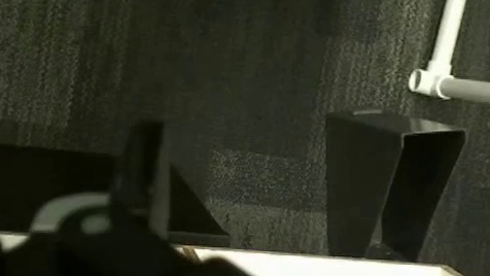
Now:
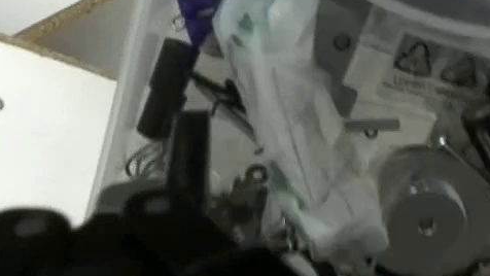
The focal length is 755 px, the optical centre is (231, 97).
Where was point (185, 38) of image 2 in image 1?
out of view
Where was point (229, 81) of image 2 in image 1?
out of view
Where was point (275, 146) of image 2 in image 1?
out of view
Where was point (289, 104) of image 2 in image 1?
out of view
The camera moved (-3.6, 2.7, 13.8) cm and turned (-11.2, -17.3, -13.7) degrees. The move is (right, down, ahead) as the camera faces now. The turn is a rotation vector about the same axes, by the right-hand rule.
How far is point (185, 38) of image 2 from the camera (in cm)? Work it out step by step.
Same point in image 1: out of view, so can't triangulate
Estimated depth ≈ 23.8 cm
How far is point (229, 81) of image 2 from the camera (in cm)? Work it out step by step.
Same point in image 1: out of view, so can't triangulate
Estimated depth ≈ 24.2 cm
